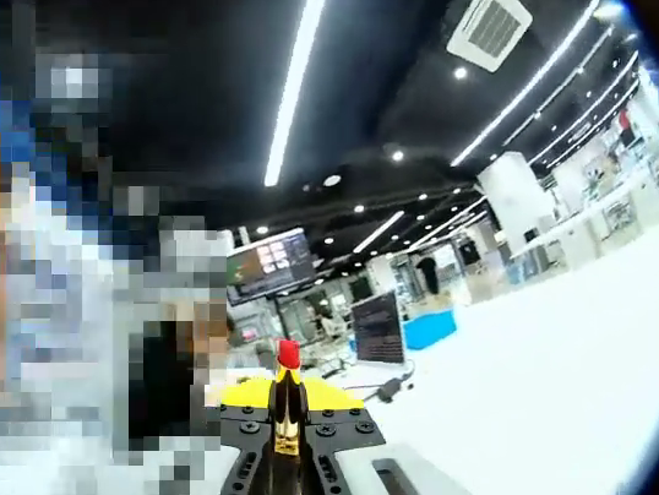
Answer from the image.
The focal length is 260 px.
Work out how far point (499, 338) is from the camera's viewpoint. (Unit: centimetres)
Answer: 51.2 cm
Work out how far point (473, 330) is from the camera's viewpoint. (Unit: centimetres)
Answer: 67.2 cm
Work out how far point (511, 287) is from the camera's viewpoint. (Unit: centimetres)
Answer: 82.1 cm
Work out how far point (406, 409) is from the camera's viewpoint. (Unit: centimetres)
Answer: 43.6 cm
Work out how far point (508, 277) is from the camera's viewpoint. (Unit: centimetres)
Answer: 97.8 cm
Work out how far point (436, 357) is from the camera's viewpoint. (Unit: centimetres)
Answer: 63.6 cm
